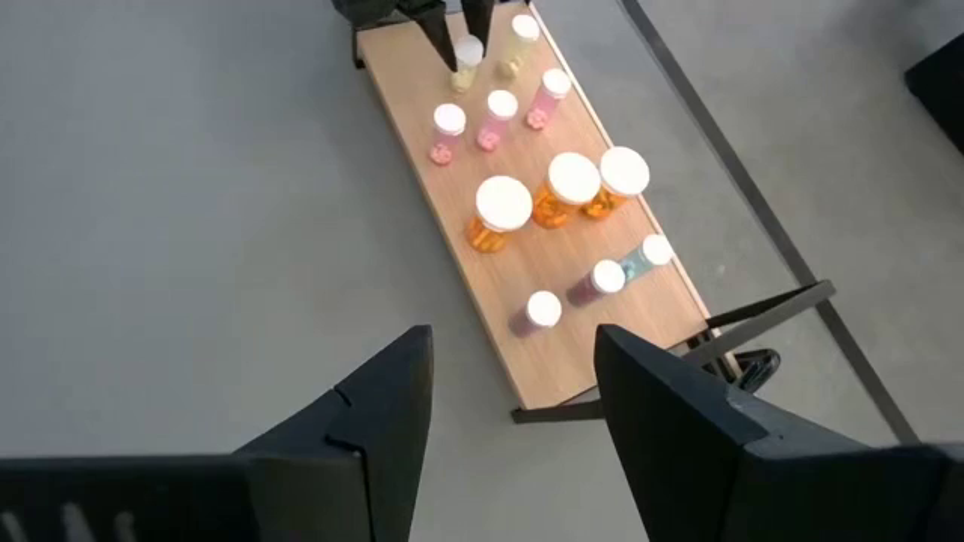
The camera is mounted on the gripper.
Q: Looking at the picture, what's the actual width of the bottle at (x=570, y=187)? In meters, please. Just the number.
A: 0.037
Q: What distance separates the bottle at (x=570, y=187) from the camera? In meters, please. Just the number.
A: 0.391
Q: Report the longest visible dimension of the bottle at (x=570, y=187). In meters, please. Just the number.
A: 0.071
